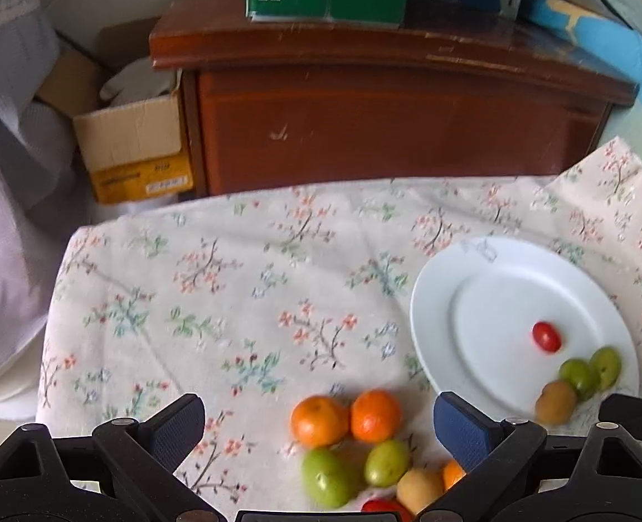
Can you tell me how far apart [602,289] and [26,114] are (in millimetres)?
608

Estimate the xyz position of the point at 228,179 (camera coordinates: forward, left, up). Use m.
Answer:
(0.357, 0.081, 0.073)

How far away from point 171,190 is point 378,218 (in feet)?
0.926

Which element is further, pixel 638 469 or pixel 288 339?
pixel 288 339

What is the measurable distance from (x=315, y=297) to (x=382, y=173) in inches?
6.00

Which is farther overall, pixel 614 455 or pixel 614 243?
pixel 614 243

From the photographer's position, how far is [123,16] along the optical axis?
548 mm

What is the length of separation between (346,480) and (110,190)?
44.0cm

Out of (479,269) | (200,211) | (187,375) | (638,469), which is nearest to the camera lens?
(638,469)

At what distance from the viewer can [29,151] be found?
1.162 feet

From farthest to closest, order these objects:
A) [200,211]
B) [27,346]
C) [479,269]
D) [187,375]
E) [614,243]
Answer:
[27,346] > [614,243] > [200,211] > [479,269] > [187,375]

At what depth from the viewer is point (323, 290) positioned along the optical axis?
0.312m

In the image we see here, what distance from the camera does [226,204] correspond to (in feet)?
1.194

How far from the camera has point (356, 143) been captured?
1.185 feet

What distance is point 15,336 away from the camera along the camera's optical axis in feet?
1.394

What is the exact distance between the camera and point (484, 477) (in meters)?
0.069

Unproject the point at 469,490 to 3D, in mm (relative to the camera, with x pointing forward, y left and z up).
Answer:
(65, -28, -42)

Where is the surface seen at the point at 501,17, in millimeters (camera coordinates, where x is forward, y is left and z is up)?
(451, -238, 332)

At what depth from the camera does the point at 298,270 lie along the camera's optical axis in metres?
0.325

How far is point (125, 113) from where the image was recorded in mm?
403

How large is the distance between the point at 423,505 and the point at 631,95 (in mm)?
470

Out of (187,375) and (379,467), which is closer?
(379,467)

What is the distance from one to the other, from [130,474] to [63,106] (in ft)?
1.567
